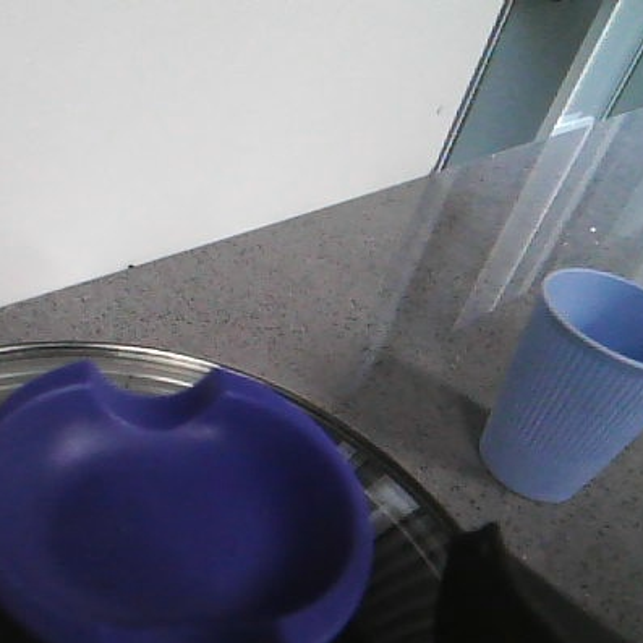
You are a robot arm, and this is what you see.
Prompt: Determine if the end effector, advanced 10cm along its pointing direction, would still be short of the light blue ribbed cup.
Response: Yes

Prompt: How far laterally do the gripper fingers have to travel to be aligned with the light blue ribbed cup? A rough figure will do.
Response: Right by 17cm

